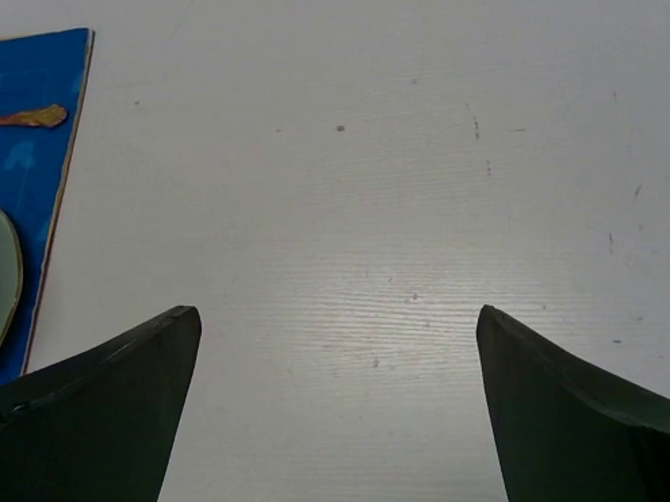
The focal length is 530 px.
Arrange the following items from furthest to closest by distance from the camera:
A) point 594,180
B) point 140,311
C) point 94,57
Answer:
point 94,57, point 140,311, point 594,180

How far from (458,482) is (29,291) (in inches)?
15.52

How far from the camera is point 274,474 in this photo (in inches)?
14.88

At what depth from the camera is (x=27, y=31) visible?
585 millimetres

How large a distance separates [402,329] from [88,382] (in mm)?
309

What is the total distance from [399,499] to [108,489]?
293 millimetres

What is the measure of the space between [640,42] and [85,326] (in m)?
0.51

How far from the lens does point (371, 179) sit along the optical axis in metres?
0.43

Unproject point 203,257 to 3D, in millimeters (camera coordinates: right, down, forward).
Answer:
(-109, 6, 446)

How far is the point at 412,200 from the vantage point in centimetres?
41.3

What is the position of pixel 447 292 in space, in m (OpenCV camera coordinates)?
(0.082, 0.031, 0.384)

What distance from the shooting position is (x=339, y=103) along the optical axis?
45.6cm

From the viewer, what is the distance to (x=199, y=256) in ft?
1.47

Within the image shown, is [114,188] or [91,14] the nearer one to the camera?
[114,188]

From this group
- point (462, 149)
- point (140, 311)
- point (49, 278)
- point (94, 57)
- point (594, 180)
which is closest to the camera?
point (594, 180)

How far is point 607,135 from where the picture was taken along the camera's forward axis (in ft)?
1.27

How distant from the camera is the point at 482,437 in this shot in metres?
0.35

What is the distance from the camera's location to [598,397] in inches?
3.29

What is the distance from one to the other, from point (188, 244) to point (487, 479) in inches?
11.63

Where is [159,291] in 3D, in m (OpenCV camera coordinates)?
(-0.146, 0.034, 0.448)

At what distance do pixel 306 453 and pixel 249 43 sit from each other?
0.36 meters

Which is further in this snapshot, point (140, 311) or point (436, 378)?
point (140, 311)

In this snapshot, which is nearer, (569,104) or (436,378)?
(436,378)
